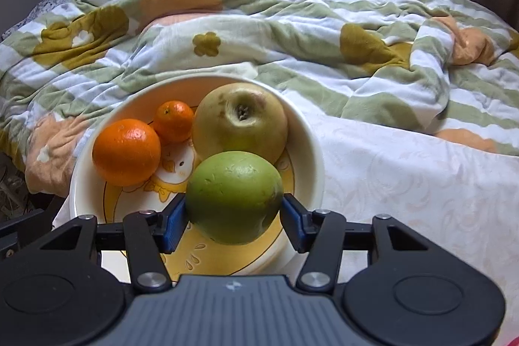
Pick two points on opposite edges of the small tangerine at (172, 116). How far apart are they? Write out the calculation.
Physical span ≈ 3.7 cm
Edge pixels: (169, 143), (174, 100)
Span in the image = √((174 - 169)² + (143 - 100)²) = 43 px
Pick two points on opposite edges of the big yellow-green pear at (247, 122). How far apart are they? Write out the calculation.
Physical span ≈ 6.7 cm
Edge pixels: (193, 120), (288, 125)
Span in the image = √((288 - 193)² + (125 - 120)²) = 95 px
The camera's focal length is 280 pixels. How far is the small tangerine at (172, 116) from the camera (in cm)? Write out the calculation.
Depth = focal length × physical span / span in the image = 280 × 3.7 / 43 = 24.1 cm
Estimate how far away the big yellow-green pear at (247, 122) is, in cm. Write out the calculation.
Depth = focal length × physical span / span in the image = 280 × 6.7 / 95 = 19.7 cm
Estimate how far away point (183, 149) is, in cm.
24.1
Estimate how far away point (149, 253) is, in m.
0.069
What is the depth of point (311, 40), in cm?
56.3
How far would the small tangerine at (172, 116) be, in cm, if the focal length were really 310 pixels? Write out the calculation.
Depth = focal length × physical span / span in the image = 310 × 3.7 / 43 = 26.7 cm
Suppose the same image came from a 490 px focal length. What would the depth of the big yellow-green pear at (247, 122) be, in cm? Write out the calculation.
Depth = focal length × physical span / span in the image = 490 × 6.7 / 95 = 34.6 cm
